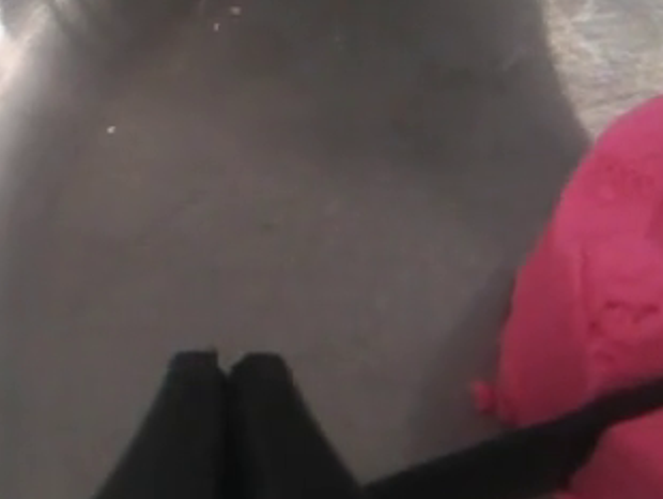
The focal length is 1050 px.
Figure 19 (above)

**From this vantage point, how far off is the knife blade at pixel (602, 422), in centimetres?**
12.5

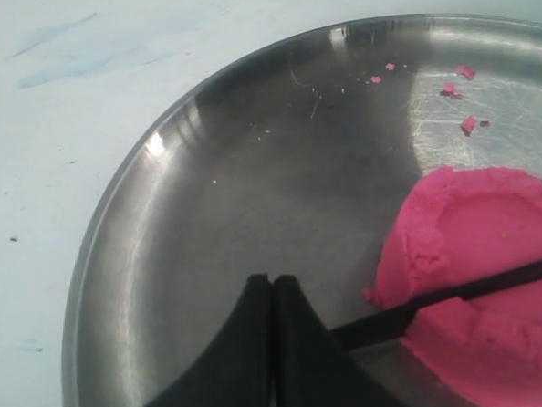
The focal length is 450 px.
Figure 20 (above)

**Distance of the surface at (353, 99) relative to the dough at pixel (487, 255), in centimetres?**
10.6

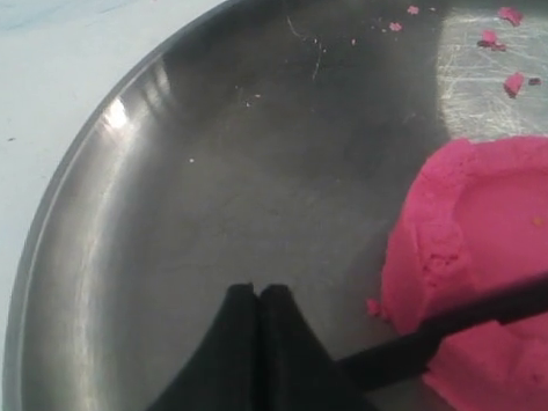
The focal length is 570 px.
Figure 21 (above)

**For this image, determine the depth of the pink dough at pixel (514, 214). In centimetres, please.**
13.2

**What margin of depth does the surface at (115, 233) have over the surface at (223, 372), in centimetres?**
8.4

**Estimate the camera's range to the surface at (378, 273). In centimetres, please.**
16.0

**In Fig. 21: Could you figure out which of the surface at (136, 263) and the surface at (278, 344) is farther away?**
surface at (136, 263)

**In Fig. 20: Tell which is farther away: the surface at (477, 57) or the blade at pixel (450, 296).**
surface at (477, 57)

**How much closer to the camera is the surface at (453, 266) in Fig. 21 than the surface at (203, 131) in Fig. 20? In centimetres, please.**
7.1

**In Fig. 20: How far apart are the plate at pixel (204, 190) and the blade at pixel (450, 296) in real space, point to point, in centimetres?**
10.4

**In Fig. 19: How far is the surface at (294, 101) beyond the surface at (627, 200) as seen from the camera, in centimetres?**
5.3

